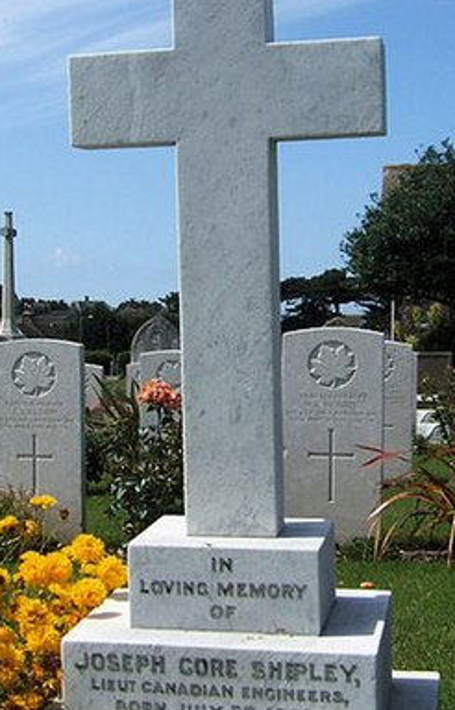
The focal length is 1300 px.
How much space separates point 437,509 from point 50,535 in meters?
2.94

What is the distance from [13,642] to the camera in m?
4.30

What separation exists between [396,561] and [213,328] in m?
5.56

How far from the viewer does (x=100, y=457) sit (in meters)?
13.2

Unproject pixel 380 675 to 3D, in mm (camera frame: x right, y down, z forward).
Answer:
(469, 984, 3968)

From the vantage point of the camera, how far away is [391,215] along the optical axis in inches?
1334

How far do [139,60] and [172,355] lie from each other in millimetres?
9806

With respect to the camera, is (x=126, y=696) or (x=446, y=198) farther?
(x=446, y=198)

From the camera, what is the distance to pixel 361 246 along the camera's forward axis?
34.6 m

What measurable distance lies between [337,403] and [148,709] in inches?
246

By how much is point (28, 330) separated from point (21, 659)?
3495 cm

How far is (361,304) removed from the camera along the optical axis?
57.1 metres

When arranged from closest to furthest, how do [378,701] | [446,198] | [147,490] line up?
1. [378,701]
2. [147,490]
3. [446,198]

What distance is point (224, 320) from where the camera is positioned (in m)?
4.17

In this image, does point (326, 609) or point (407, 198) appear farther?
point (407, 198)

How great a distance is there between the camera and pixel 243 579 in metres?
4.06

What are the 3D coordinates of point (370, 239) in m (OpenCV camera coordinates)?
(3.73, -3.00, 34.21)

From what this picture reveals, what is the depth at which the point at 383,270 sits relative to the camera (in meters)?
34.3

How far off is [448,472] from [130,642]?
33.4 ft

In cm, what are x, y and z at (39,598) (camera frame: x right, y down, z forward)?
(-73, 94, 498)

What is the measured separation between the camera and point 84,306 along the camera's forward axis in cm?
6281

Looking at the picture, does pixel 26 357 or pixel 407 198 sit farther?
pixel 407 198

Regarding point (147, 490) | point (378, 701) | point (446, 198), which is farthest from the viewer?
point (446, 198)
